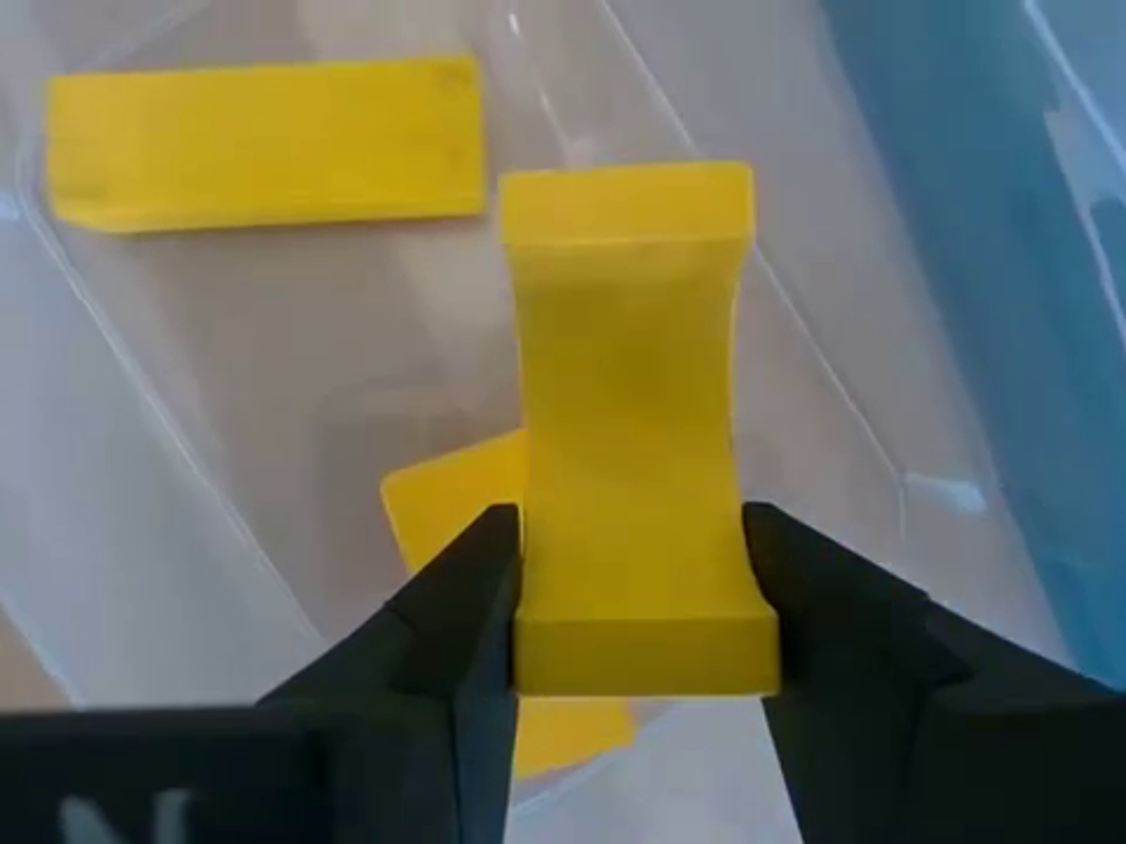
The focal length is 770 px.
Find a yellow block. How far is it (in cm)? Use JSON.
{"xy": [629, 352], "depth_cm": 9.4}
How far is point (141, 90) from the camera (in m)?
0.135
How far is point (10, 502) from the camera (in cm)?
15.0
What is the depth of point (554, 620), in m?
0.082
